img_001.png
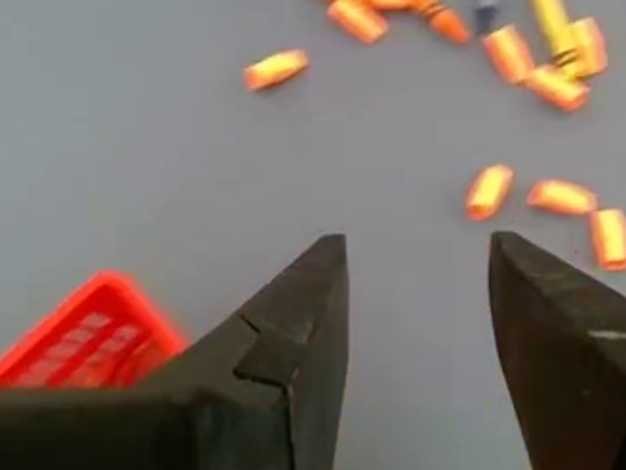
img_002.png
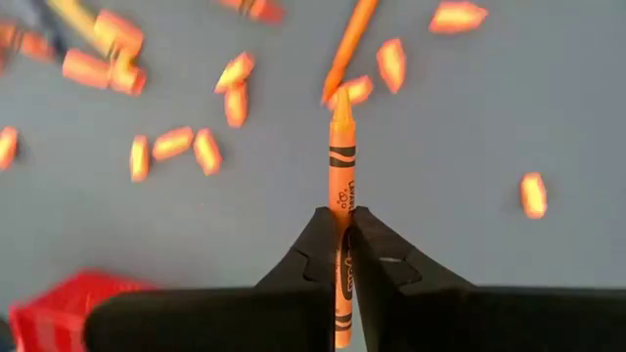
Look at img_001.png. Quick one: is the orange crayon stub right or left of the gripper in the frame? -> right
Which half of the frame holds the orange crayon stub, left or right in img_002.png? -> left
